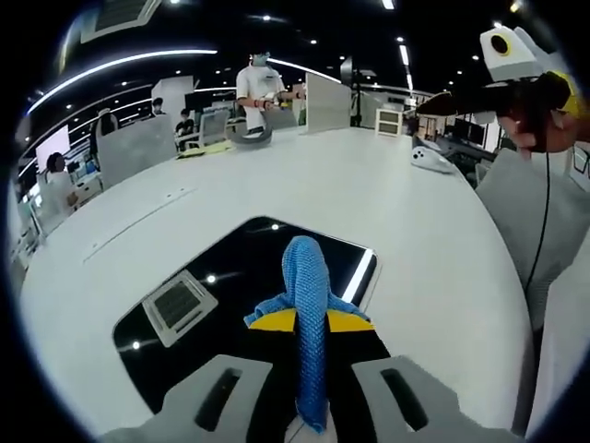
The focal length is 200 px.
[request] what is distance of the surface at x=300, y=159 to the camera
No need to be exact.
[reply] 0.51 m
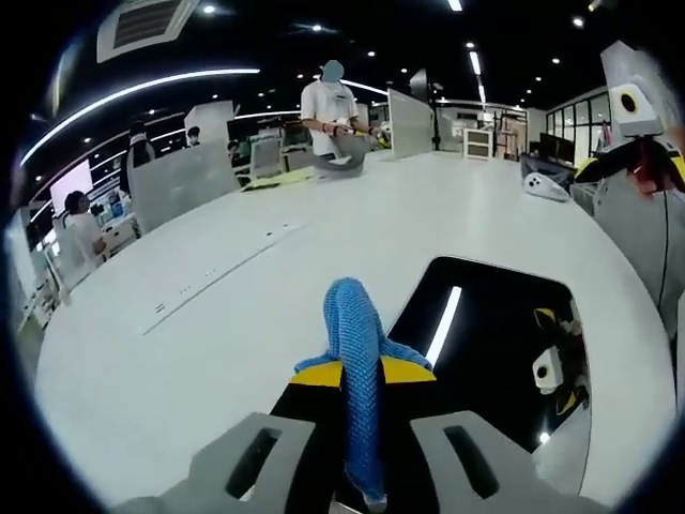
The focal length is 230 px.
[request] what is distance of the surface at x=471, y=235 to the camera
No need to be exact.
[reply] 0.28 m
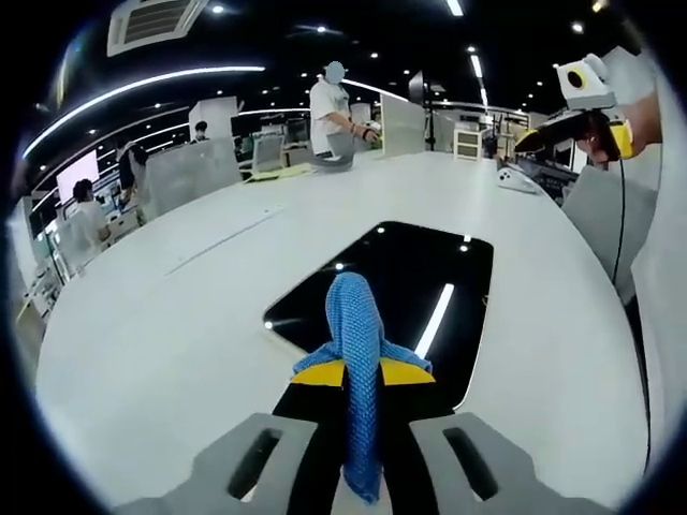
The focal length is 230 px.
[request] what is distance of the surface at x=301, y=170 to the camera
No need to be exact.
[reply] 0.90 m
